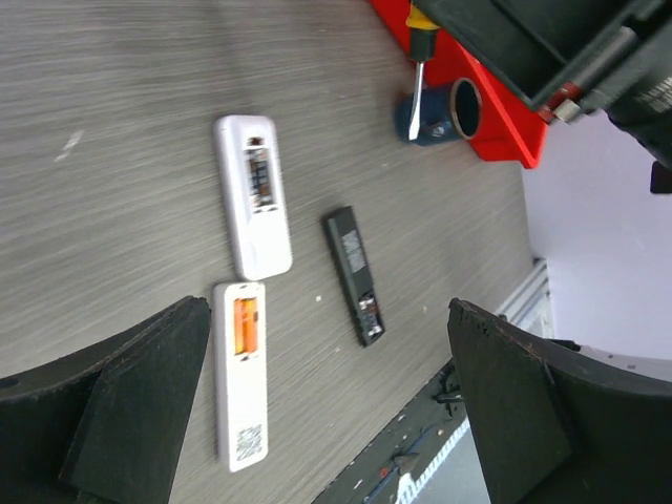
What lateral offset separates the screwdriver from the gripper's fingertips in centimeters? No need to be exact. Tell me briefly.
Around 5 cm to the right.
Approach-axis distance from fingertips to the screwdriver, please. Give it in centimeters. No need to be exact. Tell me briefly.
14 cm ahead.
